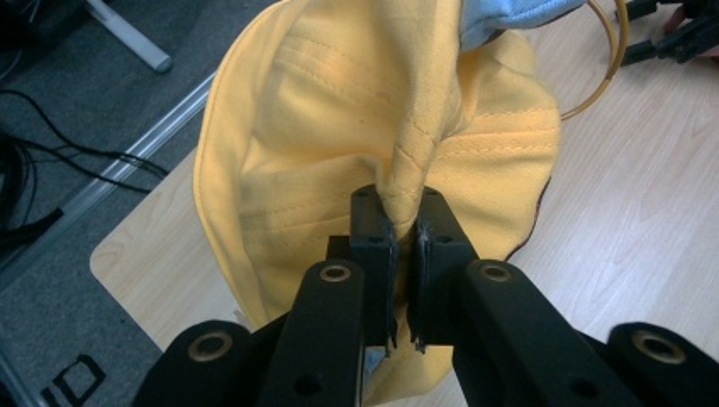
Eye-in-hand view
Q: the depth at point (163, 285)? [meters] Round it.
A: 0.42 m.
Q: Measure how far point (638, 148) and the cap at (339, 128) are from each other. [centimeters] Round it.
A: 43 cm.
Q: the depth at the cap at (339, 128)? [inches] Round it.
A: 5 in.
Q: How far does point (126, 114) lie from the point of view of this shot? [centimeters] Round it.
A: 125 cm.
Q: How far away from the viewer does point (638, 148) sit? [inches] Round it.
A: 16 in.
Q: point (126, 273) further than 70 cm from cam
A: No.
